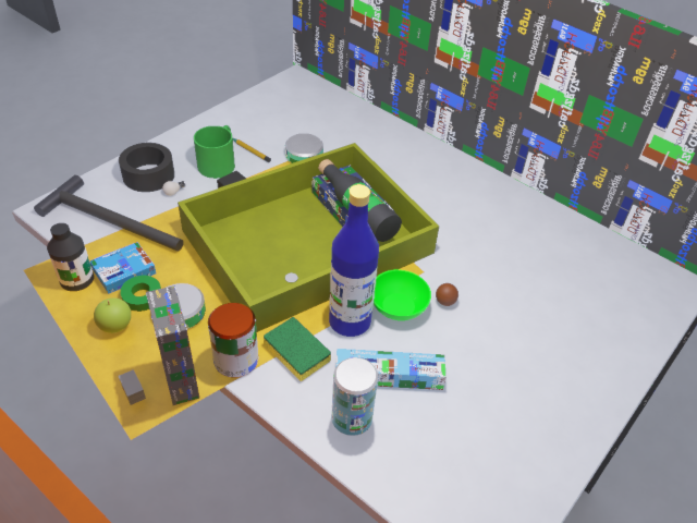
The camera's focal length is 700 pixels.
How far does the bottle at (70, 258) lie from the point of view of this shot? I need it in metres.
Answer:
1.22
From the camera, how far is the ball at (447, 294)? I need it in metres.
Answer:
1.26
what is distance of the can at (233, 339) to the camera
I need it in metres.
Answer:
1.08
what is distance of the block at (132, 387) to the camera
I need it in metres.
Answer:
1.11
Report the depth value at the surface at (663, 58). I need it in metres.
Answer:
1.19
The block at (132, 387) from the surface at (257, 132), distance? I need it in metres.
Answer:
0.73
